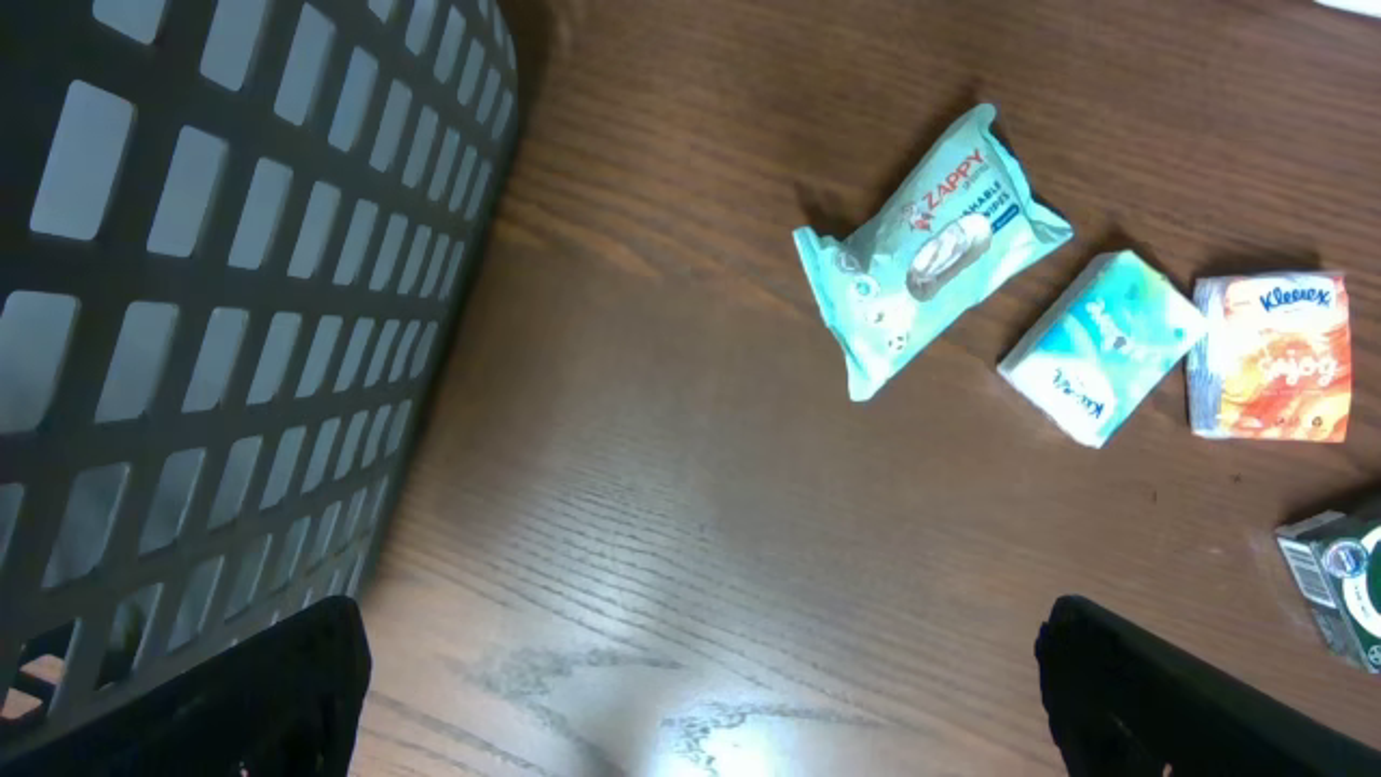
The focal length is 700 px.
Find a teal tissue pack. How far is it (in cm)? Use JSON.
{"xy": [961, 229], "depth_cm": 29.6}
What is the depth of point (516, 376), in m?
0.352
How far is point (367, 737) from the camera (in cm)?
36.6
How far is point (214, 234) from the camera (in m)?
0.153
